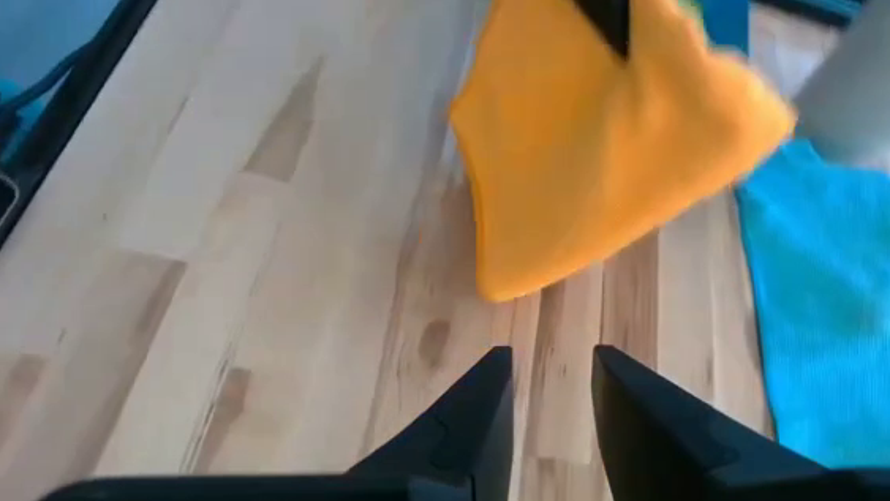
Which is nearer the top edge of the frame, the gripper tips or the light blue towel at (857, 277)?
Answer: The light blue towel at (857, 277)
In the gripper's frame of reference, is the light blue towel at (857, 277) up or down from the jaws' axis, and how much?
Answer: Down by 7.7 cm
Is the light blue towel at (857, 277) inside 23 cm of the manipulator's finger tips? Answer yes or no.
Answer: No
